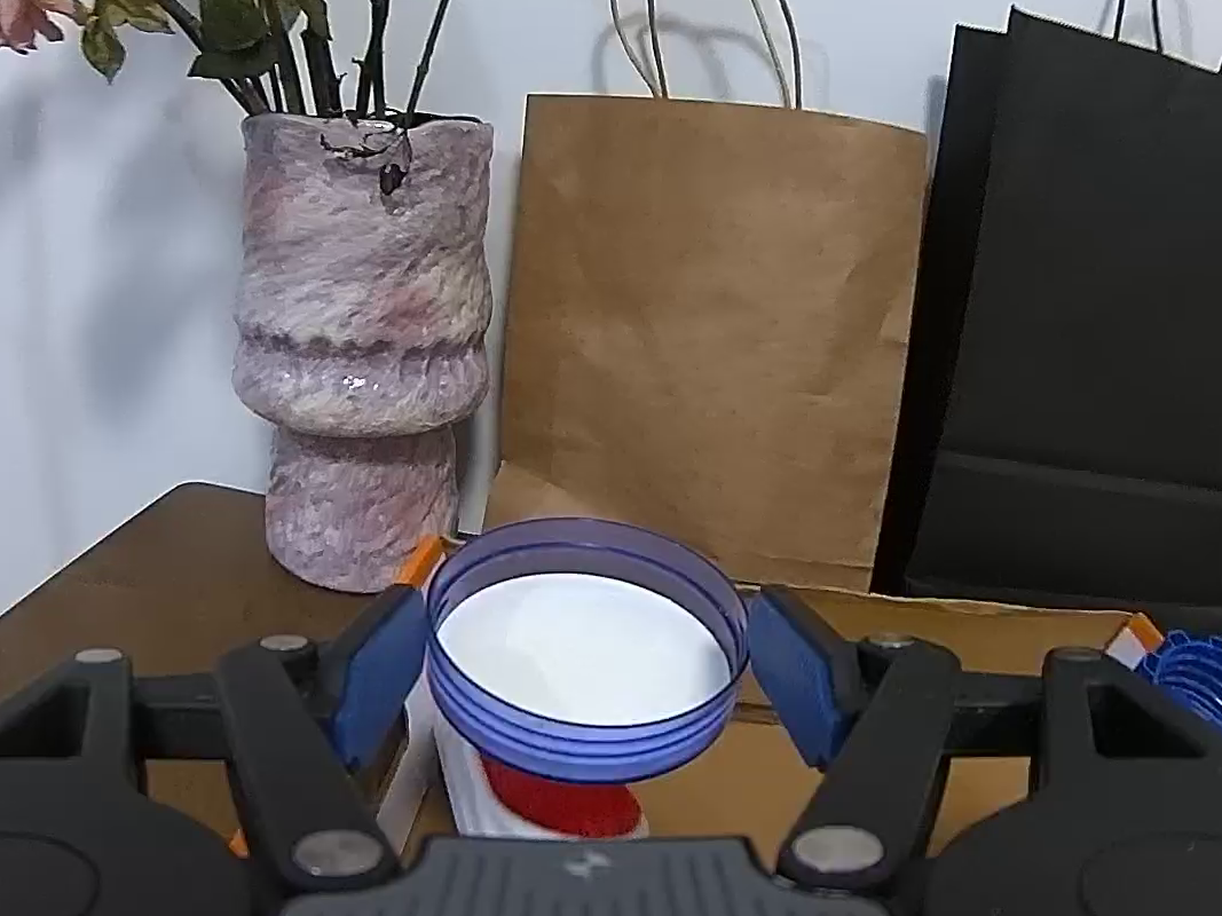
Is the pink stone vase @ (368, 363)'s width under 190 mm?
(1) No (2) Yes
2
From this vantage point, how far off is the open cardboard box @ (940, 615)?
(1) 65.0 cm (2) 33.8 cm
2
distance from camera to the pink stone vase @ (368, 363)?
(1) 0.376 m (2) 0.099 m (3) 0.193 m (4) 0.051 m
1
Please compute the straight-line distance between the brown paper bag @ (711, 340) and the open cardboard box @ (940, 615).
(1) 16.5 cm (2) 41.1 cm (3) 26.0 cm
1
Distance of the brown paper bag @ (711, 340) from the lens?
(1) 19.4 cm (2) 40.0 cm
2
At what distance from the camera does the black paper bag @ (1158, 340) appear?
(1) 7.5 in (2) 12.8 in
2
